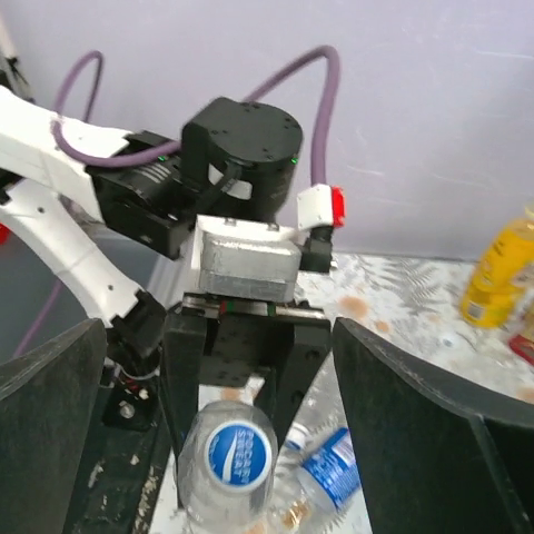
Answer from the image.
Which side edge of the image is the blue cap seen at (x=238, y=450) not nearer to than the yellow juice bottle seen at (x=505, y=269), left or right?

right

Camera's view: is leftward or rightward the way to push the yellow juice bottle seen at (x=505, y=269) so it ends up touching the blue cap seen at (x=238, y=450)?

leftward

